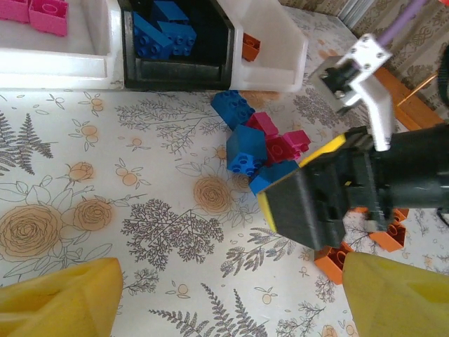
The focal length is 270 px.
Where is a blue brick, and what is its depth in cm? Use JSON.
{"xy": [233, 108], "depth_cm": 31.7}
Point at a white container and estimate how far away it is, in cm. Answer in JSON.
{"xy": [276, 70], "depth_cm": 35.4}
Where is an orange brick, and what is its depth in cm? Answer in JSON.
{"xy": [330, 259], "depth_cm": 25.0}
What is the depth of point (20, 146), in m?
0.216
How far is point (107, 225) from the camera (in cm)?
21.1
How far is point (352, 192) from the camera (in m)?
0.184
